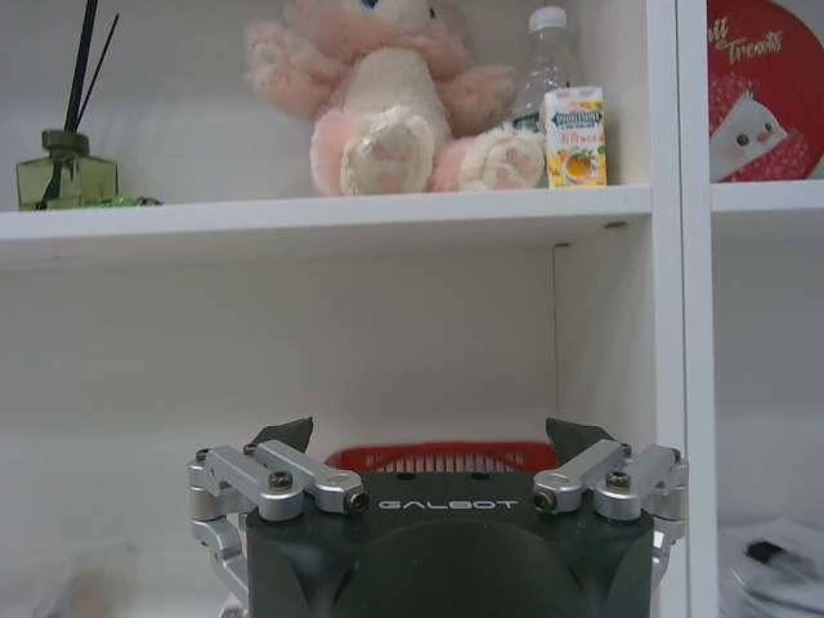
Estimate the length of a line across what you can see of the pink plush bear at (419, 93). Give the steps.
Actual size ≈ 20.9 cm
Opposite edges: (267, 99), (513, 90)
Apparent size = √((513 − 267)² + (99 − 90)²) = 246 px
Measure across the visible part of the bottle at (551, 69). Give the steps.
Actual size ≈ 4.3 cm
Opposite edges: (529, 66), (580, 75)
Apparent size = √((580 − 529)² + (75 − 66)²) = 52 px
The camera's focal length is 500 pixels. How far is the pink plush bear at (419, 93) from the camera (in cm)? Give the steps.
Depth = focal length × actual size ÷ apparent size = 500 × 20.9 ÷ 246 = 42.5 cm
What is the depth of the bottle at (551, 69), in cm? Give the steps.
Depth = focal length × actual size ÷ apparent size = 500 × 4.3 ÷ 52 = 41.3 cm
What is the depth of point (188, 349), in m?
0.555
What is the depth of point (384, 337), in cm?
54.8
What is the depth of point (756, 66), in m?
0.461
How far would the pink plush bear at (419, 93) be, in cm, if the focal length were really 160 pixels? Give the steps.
Depth = focal length × actual size ÷ apparent size = 160 × 20.9 ÷ 246 = 13.6 cm
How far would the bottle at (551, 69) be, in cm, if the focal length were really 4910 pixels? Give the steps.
Depth = focal length × actual size ÷ apparent size = 4910 × 4.3 ÷ 52 = 406.0 cm
